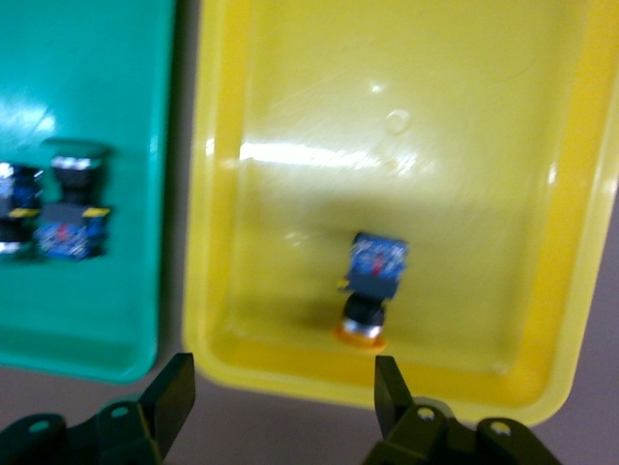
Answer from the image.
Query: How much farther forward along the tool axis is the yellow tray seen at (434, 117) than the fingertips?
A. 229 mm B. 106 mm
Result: B.
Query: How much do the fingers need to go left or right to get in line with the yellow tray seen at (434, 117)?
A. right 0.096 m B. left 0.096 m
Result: A.
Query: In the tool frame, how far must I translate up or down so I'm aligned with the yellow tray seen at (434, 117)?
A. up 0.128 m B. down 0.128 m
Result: A.
